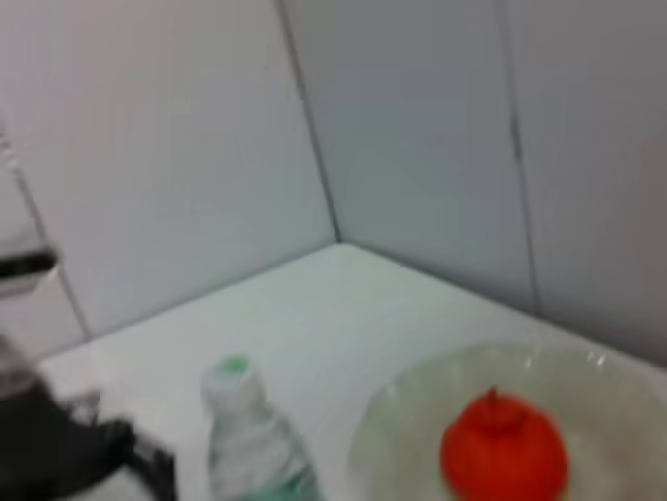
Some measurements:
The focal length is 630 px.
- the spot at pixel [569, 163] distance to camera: 0.576 m
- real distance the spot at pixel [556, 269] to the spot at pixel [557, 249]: 0.023 m
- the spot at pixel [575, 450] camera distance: 0.473 m
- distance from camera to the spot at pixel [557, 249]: 0.631 m
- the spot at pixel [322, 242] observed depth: 1.015 m
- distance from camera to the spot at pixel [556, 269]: 0.643 m
